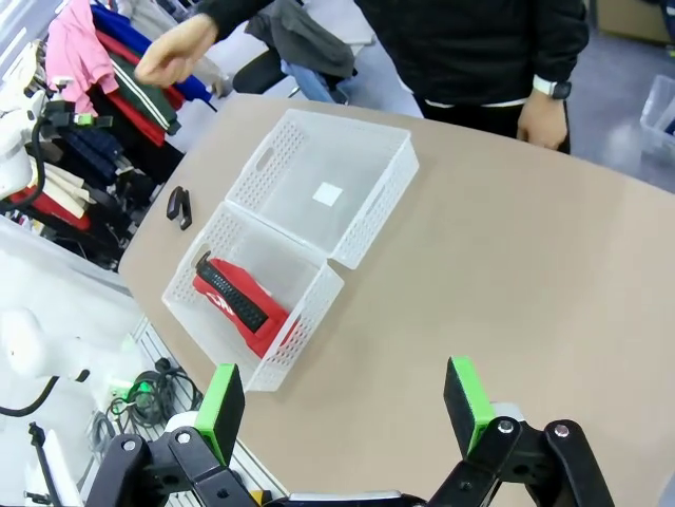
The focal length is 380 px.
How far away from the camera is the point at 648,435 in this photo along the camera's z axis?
27.7cm

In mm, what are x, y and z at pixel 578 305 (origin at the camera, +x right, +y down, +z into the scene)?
(276, 51, 378)

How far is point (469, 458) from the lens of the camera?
3.21 inches

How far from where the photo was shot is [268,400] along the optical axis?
53.6 cm

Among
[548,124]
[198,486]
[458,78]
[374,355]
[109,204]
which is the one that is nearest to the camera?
[198,486]

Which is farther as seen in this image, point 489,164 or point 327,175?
point 327,175

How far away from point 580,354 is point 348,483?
1.041ft

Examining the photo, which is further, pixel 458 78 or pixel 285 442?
pixel 458 78

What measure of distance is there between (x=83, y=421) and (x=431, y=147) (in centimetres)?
231.4

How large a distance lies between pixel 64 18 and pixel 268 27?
1.116 metres

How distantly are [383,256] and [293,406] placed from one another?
24.8 cm

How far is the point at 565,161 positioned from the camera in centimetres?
45.0

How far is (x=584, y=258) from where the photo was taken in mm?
393

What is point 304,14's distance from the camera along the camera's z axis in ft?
5.808

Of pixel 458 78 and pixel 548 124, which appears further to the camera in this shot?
pixel 458 78

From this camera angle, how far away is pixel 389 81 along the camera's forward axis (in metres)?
2.064

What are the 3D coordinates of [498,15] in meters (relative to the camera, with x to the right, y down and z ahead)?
(0.240, -0.368, 0.453)

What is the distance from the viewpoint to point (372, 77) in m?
2.163

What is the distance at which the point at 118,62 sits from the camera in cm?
142.9

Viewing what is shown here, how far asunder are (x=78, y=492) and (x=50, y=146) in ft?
4.991

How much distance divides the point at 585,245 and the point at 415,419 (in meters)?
0.295

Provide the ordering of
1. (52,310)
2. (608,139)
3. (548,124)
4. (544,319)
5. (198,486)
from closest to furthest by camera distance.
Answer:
(198,486)
(544,319)
(548,124)
(608,139)
(52,310)

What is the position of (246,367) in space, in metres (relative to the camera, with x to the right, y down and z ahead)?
(-0.140, 0.161, 0.561)
